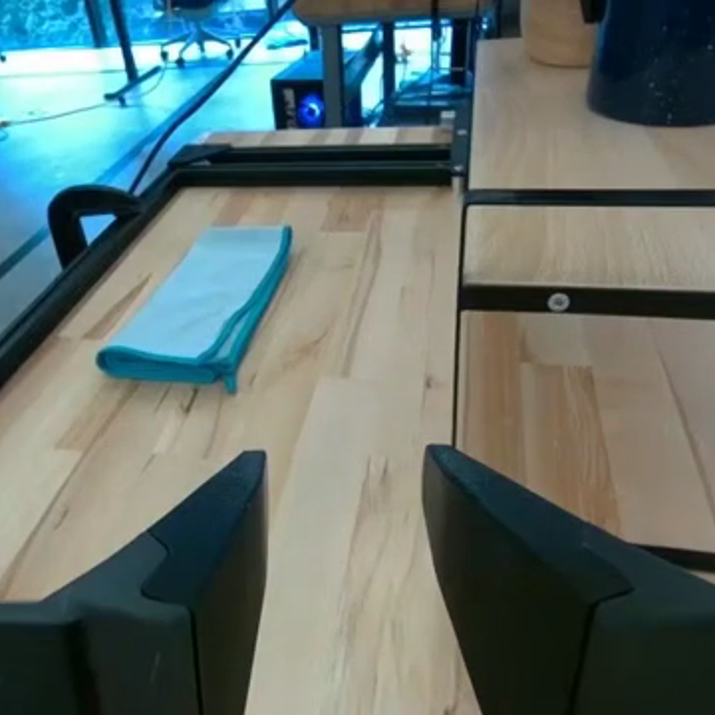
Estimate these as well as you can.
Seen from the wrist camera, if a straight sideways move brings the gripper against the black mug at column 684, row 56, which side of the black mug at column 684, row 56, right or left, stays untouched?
Right.
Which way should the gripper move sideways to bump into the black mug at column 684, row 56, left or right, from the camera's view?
Right.
